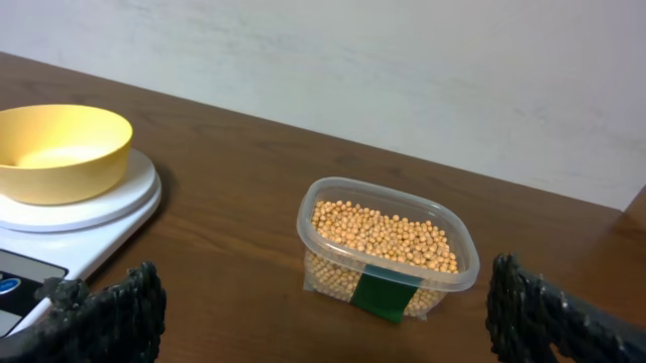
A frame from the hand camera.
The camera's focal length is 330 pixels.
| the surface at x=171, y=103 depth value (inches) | 23.7 |
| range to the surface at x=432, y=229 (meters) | 0.335 |
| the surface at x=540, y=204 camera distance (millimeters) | 565 |
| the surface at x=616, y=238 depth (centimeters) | 51.4 |
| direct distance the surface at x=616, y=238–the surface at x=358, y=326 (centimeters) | 49.4 |
